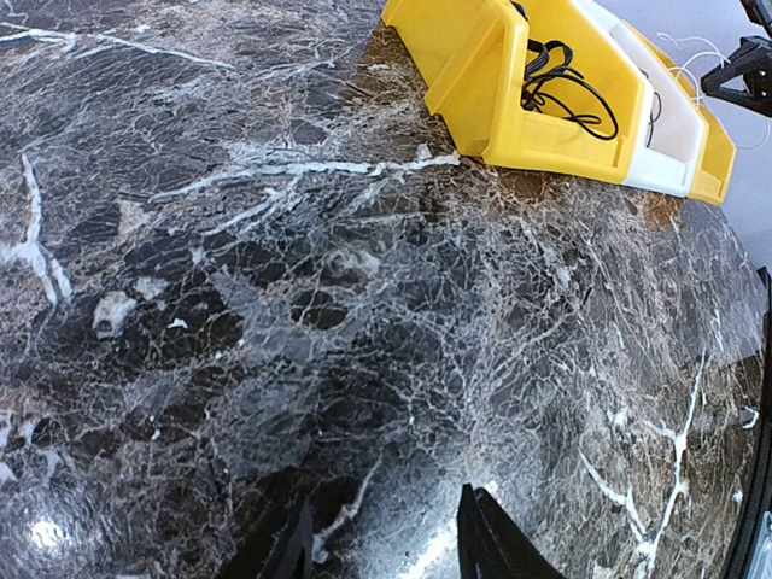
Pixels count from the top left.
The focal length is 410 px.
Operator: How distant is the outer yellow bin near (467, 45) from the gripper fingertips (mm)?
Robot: 193 mm.
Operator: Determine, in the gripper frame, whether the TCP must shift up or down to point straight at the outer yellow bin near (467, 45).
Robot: Up.
